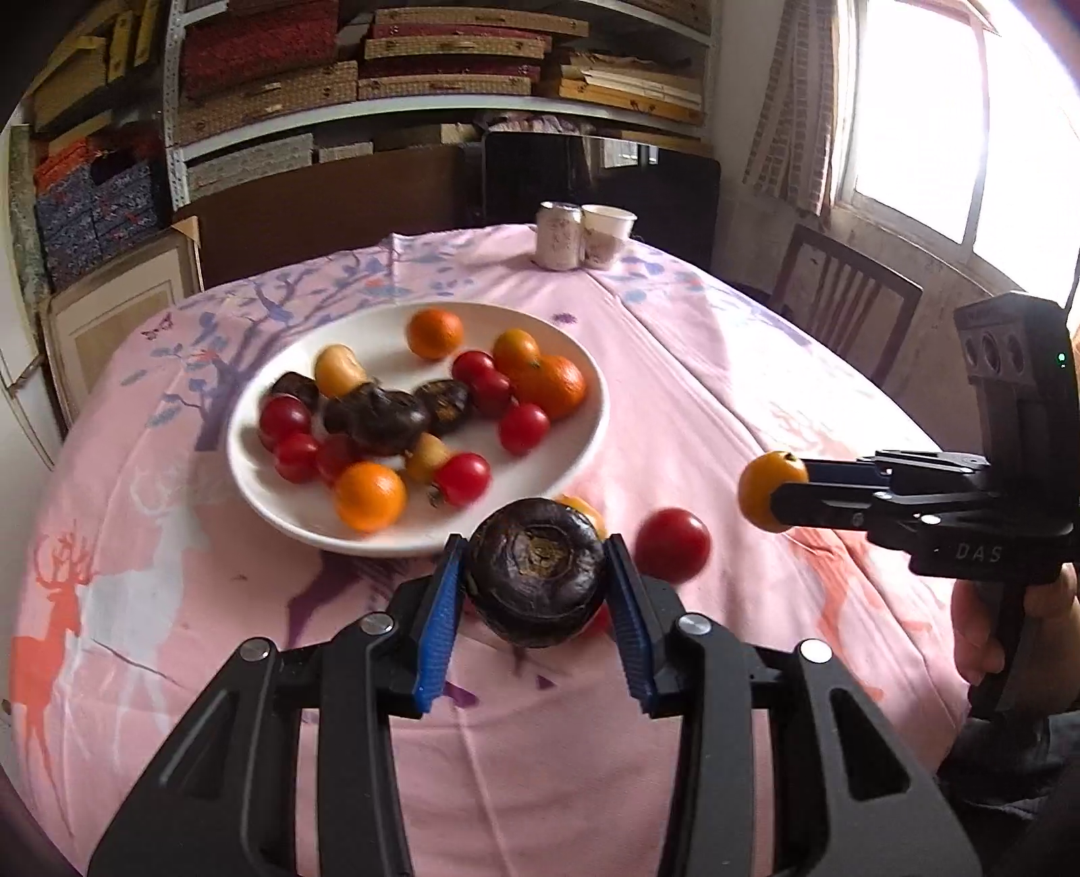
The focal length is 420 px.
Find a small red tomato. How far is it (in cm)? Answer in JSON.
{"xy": [523, 428], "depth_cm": 24.6}
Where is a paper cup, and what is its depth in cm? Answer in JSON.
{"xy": [605, 223], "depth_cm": 50.0}
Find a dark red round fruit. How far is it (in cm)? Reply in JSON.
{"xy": [294, 455], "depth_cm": 21.6}
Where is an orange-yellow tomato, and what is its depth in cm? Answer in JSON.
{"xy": [777, 467], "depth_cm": 16.0}
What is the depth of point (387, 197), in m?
1.00
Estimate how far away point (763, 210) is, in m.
1.24
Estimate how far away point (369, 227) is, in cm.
102.6
